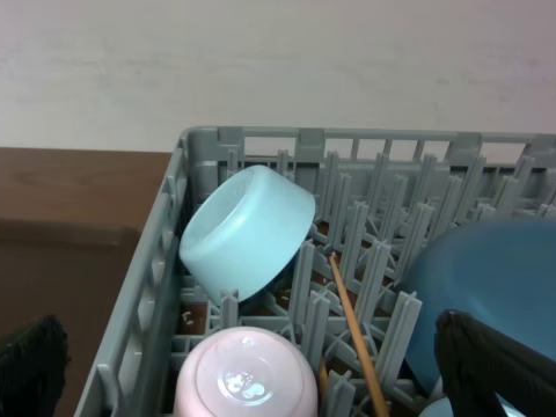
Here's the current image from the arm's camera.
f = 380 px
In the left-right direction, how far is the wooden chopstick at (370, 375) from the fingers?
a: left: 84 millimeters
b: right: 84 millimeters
b: right: 84 millimeters
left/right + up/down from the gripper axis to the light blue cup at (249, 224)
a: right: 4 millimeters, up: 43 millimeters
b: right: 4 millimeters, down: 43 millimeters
b: right: 4 millimeters, down: 43 millimeters
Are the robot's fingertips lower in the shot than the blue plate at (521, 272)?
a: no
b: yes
b: yes
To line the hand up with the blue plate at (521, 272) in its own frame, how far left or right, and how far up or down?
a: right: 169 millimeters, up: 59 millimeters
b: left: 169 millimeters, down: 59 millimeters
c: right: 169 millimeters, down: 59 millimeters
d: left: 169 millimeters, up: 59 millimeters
c: right: 169 millimeters, down: 59 millimeters
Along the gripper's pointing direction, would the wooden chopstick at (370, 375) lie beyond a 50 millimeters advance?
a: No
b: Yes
b: Yes
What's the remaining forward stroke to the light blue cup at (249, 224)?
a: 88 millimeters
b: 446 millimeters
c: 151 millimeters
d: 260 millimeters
c: 151 millimeters
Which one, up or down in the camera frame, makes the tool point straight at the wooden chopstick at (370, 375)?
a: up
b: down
b: down
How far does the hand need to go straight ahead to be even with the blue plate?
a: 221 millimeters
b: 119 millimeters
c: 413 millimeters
b: 119 millimeters
